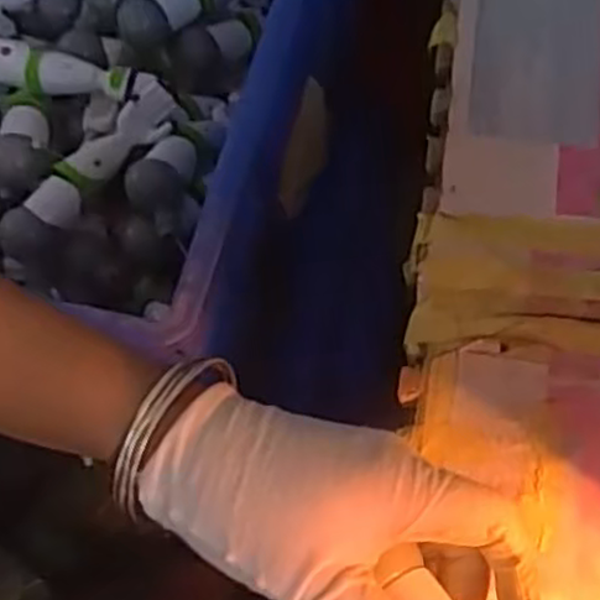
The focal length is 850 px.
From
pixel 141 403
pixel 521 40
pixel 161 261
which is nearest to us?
pixel 141 403

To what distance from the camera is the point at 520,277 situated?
42.2cm

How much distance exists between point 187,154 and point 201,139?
1.4 cm

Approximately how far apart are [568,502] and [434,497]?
0.432 feet

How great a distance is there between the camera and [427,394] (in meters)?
0.407

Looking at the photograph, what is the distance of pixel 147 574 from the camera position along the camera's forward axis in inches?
16.62

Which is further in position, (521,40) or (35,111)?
(35,111)

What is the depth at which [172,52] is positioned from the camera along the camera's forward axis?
71.9 centimetres

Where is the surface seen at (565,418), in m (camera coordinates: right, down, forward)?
(0.126, 0.056, 0.390)

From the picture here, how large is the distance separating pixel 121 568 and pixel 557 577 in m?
0.211

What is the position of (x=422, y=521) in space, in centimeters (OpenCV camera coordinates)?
(4.0, 7.3, 27.3)

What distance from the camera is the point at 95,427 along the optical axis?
302mm

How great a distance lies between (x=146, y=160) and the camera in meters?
0.612

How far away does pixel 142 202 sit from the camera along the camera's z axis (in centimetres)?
62.1

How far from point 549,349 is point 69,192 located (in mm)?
354

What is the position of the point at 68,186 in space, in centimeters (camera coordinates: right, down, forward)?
(-14.7, -7.0, 61.6)

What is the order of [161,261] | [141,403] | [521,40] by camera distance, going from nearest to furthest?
[141,403] → [521,40] → [161,261]

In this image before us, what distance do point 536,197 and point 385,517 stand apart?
0.766 feet

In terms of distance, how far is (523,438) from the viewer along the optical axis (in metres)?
0.388

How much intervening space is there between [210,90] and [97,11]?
0.096 metres

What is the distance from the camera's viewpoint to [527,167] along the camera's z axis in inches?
17.70
